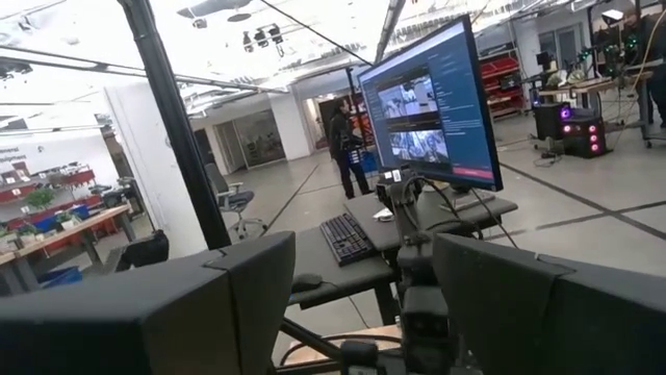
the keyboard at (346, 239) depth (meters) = 1.26
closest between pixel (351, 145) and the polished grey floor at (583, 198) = polished grey floor at (583, 198)
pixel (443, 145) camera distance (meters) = 1.00
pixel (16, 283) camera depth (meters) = 2.60
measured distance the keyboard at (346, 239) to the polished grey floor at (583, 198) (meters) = 3.21
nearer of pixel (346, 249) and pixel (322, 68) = pixel (346, 249)
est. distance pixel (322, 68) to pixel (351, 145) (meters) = 1.32
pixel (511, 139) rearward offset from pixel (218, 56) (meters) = 1.01
